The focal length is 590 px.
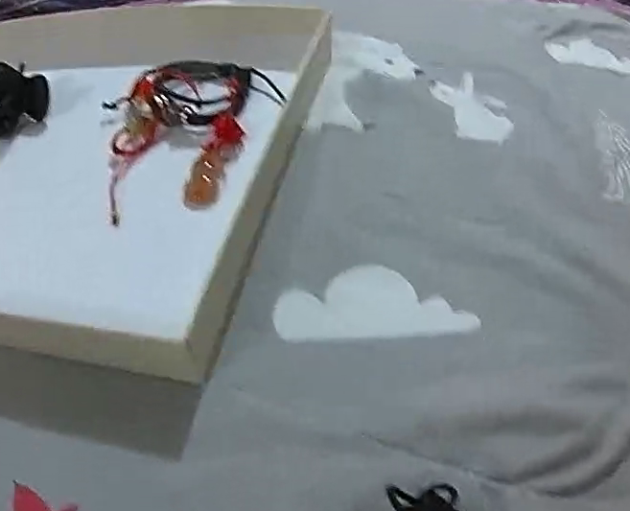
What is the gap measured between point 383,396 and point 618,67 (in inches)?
11.88

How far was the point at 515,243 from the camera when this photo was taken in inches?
10.18

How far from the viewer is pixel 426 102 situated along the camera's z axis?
322 millimetres

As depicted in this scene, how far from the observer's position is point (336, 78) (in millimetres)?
342

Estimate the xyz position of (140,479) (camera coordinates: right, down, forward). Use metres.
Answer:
(-0.065, 0.079, 0.198)

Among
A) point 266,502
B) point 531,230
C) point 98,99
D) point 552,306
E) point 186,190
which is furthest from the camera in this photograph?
point 98,99

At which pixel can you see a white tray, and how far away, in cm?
(2, 329), 22.0 cm

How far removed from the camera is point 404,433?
205 mm

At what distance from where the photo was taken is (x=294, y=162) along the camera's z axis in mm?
298

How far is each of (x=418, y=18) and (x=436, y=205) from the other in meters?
0.188

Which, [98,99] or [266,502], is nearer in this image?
[266,502]

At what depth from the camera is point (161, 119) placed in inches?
12.40

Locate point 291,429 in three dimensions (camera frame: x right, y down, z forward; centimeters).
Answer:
(-0.9, 6.3, 20.8)

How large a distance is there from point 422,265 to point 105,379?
141 mm

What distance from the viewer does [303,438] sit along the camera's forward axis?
20.6 centimetres

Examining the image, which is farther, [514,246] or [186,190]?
[186,190]

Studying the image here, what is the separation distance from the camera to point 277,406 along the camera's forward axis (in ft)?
0.704

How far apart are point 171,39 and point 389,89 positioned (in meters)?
0.145
